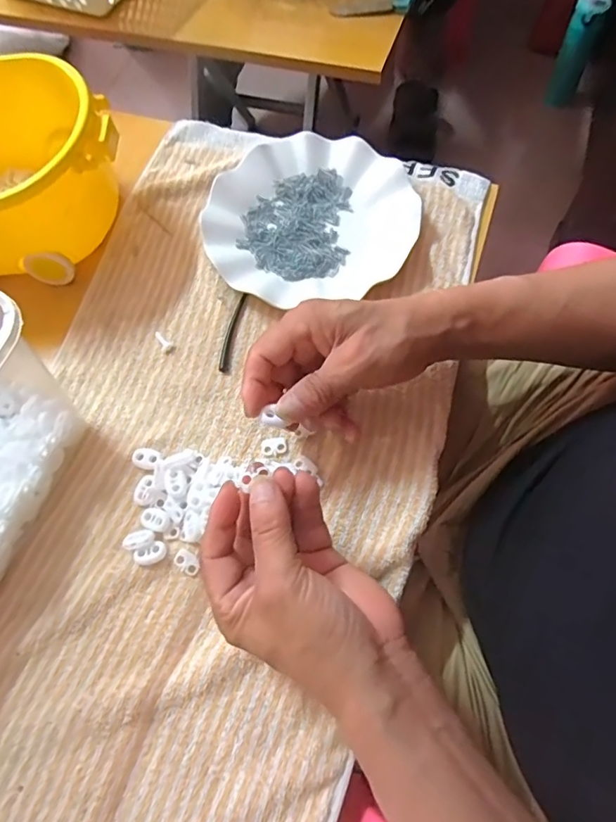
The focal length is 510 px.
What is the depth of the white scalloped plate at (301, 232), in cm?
45.7
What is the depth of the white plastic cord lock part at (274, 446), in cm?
38.3
